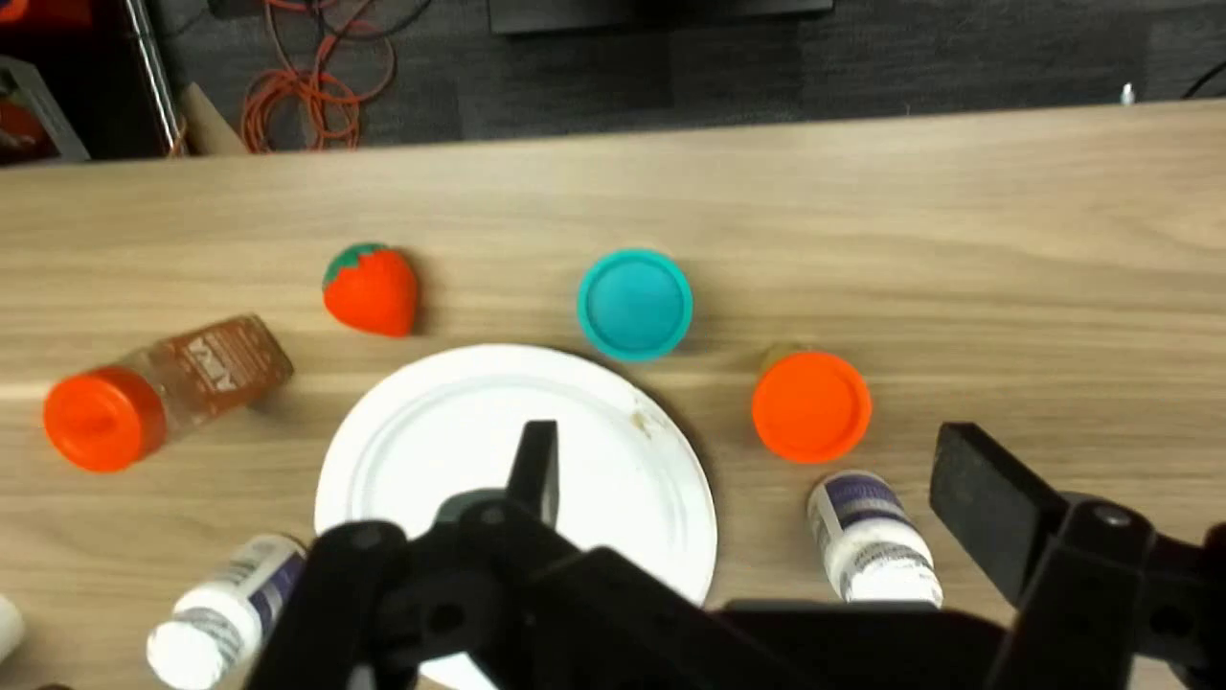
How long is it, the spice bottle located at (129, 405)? 110 mm
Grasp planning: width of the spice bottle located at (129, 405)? 42 mm
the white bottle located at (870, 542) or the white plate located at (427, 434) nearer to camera the white bottle
